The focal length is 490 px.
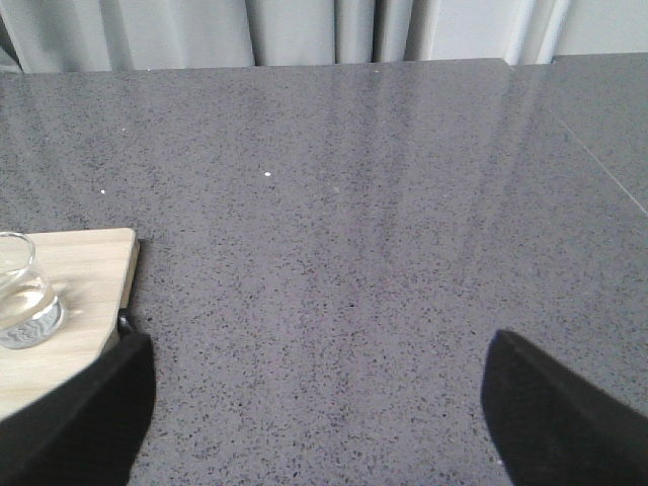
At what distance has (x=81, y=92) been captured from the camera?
59.8cm

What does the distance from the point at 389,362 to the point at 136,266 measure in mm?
211

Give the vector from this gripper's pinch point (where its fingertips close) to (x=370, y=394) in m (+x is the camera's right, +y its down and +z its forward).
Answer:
(0.026, 0.072, 0.201)

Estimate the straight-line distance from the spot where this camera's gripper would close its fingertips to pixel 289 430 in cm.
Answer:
20.3

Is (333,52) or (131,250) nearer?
(131,250)

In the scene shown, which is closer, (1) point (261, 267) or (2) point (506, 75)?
(1) point (261, 267)

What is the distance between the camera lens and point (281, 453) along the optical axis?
0.289m

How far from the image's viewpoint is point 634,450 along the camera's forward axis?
0.231 ft

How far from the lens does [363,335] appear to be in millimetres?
351

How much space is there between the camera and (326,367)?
0.331 metres

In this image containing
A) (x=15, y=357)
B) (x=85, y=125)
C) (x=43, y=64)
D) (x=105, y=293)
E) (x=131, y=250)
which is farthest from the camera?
(x=43, y=64)

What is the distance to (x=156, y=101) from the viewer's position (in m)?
0.587

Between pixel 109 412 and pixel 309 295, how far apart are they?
28.6 cm

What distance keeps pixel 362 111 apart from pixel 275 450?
0.405 m

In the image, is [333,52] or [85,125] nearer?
[85,125]

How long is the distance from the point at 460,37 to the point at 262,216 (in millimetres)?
423

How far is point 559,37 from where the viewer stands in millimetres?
692

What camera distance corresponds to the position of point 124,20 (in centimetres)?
62.9

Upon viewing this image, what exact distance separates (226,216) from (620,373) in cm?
32.4

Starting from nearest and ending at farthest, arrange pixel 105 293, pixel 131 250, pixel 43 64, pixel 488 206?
pixel 105 293 → pixel 131 250 → pixel 488 206 → pixel 43 64

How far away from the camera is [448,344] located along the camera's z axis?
34.8 centimetres

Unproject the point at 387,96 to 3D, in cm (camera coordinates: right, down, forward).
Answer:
(7.3, -16.8, 61.4)

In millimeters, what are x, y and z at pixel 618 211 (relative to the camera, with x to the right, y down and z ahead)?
(268, -19, 463)

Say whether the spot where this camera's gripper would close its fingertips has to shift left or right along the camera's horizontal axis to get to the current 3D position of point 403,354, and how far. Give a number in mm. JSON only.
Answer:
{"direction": "right", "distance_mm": 51}

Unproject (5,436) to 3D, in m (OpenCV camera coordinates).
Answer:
(-0.047, 0.030, 0.073)

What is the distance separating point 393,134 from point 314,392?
0.325m

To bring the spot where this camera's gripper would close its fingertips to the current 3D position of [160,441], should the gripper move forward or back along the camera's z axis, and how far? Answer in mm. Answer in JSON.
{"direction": "forward", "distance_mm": 175}
